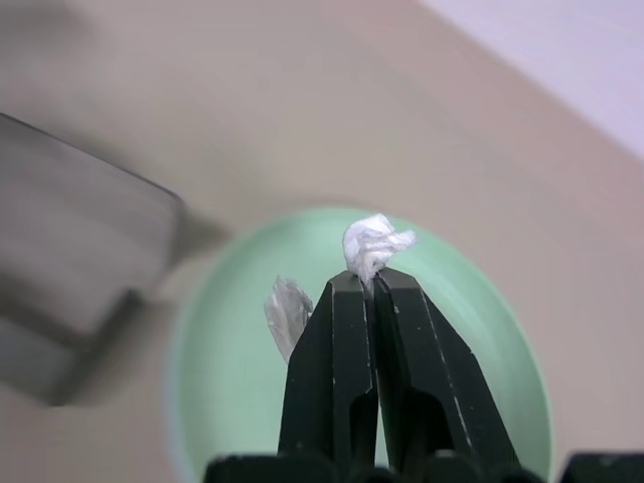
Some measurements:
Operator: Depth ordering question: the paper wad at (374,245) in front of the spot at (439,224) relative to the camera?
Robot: Yes.
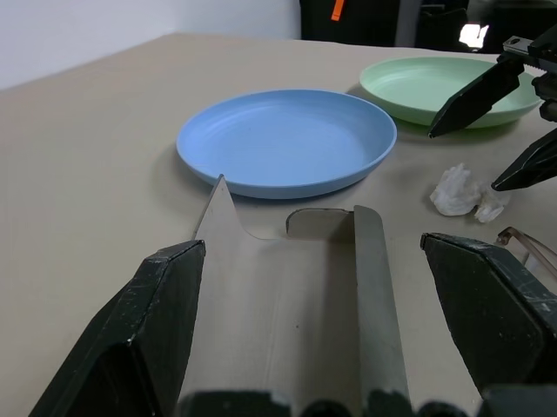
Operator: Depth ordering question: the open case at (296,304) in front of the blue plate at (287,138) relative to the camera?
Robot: Yes.
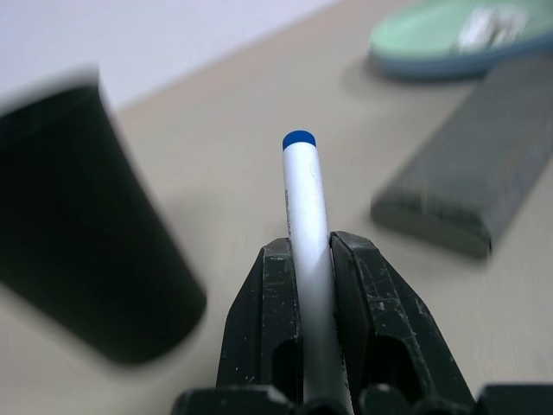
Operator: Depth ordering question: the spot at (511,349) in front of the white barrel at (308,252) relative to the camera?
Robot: No.
